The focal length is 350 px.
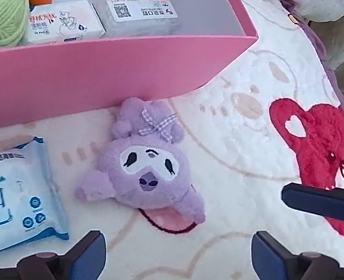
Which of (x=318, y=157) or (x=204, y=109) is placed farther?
(x=318, y=157)

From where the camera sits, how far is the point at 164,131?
11.90 inches

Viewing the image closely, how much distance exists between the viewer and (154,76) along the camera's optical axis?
0.299m

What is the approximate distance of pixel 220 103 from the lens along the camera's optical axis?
15.56 inches

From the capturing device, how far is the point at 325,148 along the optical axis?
0.460 metres

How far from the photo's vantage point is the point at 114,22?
1.076ft

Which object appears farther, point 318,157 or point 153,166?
point 318,157

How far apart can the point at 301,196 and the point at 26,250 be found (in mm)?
200

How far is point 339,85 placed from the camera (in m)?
0.866

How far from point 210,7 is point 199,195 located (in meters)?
0.185

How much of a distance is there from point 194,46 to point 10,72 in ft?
0.458

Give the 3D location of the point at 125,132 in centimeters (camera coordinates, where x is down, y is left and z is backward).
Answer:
(-0.7, 3.9, -29.7)

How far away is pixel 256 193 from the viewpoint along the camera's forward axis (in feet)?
1.212

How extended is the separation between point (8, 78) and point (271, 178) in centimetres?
29.4

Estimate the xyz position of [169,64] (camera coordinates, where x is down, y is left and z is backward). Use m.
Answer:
(-0.062, 0.002, -0.285)

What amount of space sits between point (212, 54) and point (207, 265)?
0.187 metres

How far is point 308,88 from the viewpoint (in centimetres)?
49.5

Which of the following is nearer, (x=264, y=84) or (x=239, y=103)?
(x=239, y=103)

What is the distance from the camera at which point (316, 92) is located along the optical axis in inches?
19.72

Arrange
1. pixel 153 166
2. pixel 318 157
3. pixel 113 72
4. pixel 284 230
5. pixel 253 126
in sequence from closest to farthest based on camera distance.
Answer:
pixel 113 72
pixel 153 166
pixel 284 230
pixel 253 126
pixel 318 157

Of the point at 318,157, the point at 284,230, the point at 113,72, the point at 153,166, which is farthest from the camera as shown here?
the point at 318,157

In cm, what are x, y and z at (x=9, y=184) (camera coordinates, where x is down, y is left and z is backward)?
(3.1, 11.9, -23.7)

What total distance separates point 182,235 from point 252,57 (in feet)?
0.873
